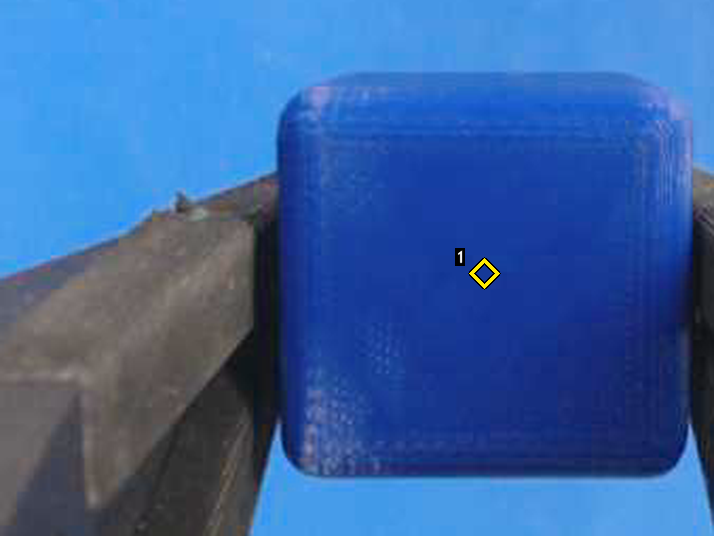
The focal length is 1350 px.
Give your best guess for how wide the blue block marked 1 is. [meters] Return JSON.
{"estimate_m": 0.041}
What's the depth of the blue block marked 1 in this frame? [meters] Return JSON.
{"estimate_m": 0.132}
